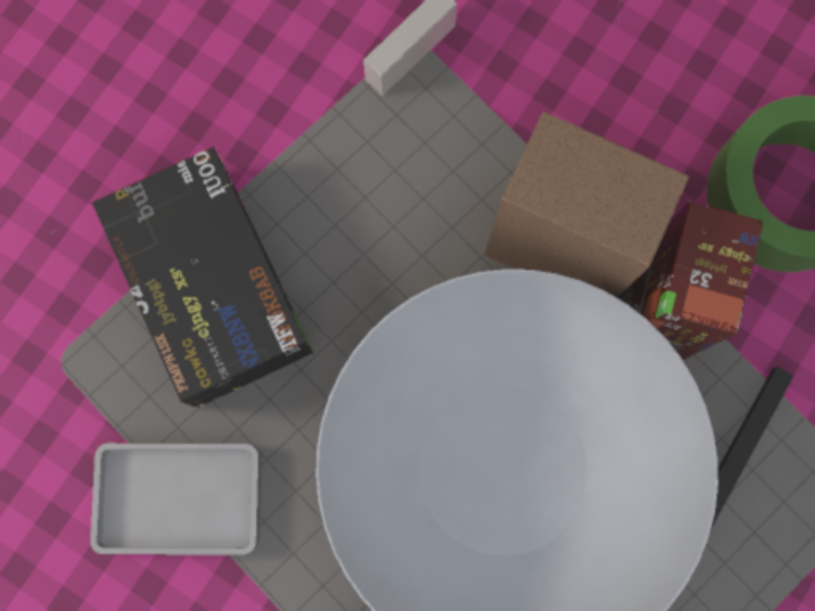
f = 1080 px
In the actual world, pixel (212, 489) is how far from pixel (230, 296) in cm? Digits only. 13
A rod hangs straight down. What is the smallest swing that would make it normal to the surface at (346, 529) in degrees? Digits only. 69
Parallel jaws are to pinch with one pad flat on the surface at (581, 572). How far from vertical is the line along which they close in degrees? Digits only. 42
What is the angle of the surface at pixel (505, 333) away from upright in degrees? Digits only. 47
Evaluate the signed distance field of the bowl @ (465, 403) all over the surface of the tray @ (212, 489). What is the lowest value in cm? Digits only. 7
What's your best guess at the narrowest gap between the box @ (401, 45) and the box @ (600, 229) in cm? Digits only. 11
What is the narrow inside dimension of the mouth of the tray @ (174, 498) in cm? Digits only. 6
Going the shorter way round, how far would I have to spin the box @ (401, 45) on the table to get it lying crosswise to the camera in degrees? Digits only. 45
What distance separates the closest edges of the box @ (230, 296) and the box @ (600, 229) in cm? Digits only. 14
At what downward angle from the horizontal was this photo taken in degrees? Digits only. 80
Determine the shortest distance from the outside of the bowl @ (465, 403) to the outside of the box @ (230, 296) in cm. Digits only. 4
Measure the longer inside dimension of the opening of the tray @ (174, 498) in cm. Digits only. 10
